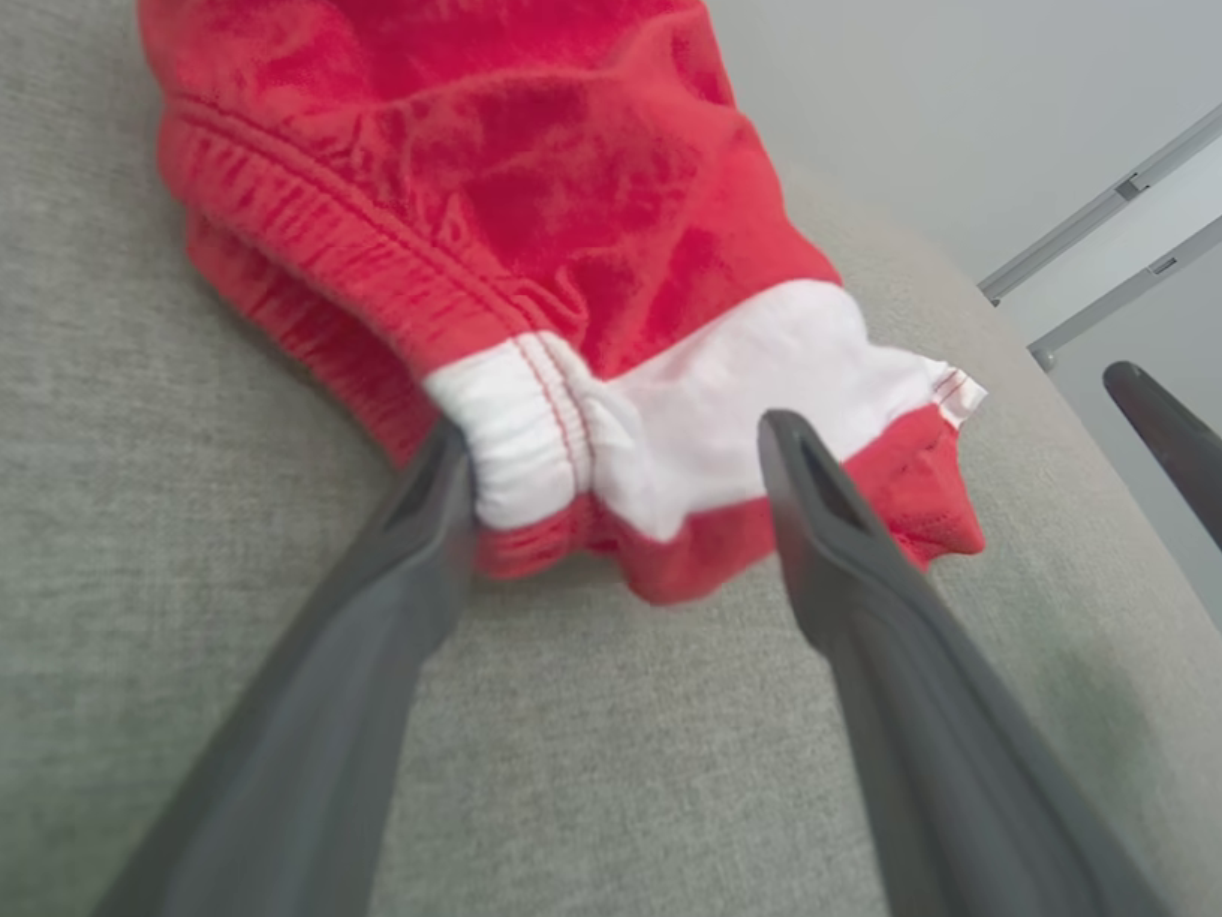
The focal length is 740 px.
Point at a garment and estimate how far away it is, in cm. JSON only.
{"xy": [466, 165], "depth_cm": 11.5}
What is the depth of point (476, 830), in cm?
10.9
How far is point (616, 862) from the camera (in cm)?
12.0
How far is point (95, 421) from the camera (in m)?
0.10
